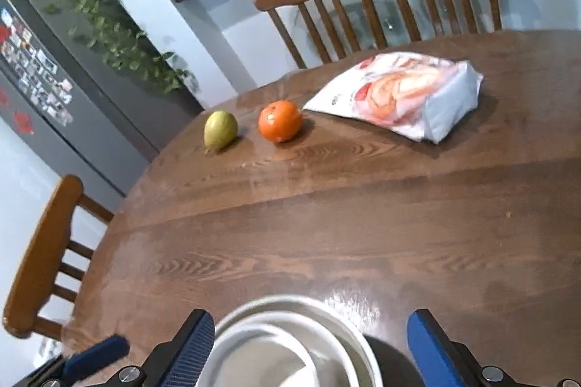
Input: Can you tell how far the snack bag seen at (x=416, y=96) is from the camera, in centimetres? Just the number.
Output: 25.3
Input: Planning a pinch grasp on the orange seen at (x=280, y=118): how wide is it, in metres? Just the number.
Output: 0.058
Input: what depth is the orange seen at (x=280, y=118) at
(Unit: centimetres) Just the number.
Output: 36.9
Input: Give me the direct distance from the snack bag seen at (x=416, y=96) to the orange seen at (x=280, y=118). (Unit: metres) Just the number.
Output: 0.182
